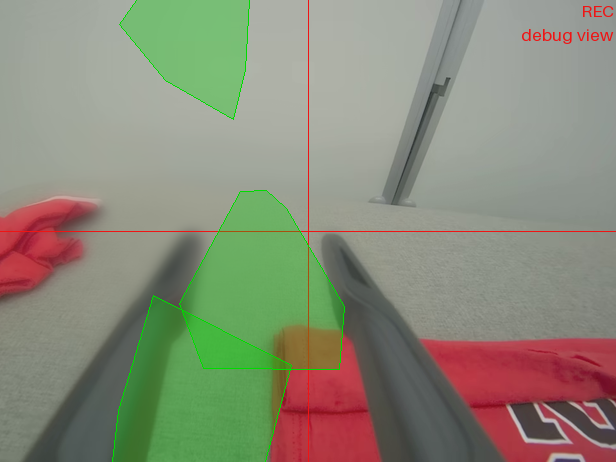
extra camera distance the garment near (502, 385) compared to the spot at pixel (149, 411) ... 0.138 m
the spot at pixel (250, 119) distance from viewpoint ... 0.633 m
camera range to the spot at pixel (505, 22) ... 0.572 m
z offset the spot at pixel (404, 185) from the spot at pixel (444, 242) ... 0.382 m
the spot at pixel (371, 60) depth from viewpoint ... 0.591 m
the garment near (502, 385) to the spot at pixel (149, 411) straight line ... 0.209 m
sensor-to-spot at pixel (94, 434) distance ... 0.048 m
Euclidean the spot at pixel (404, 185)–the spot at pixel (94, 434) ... 0.758 m
